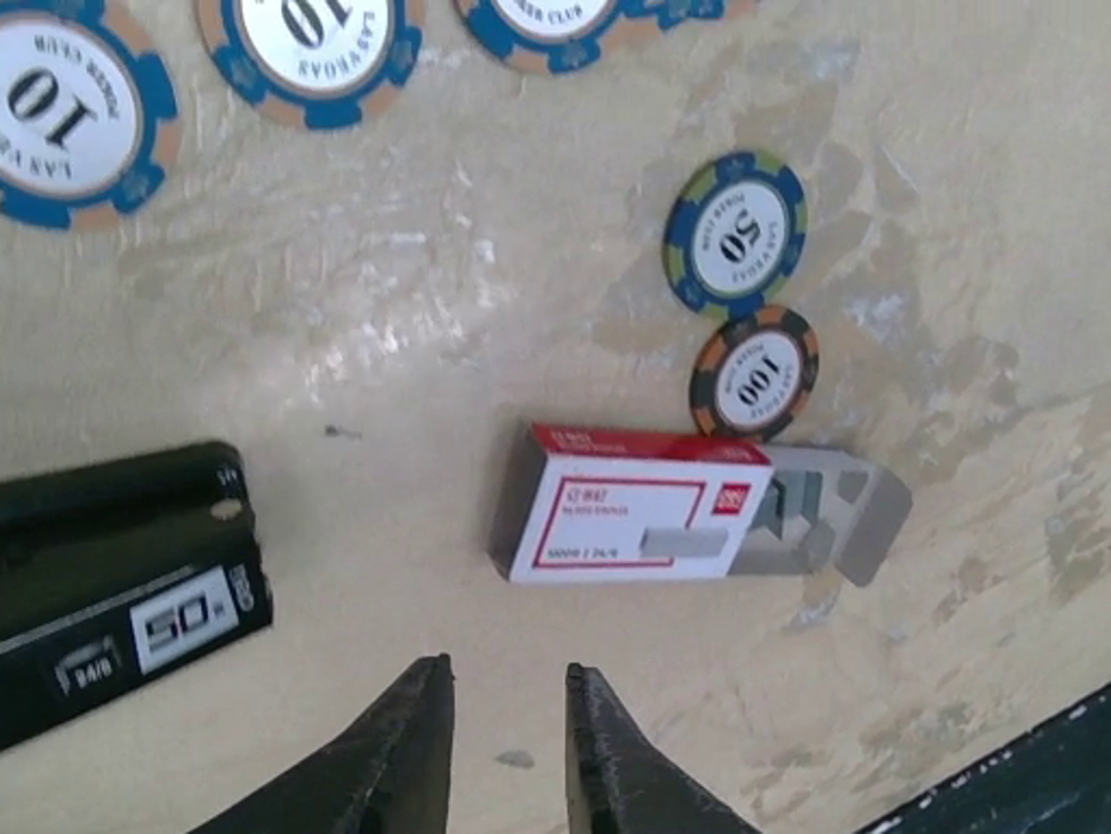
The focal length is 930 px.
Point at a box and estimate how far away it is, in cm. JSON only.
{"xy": [629, 503], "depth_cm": 22.9}
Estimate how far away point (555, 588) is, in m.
0.257
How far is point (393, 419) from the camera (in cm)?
21.0
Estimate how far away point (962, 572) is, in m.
0.339
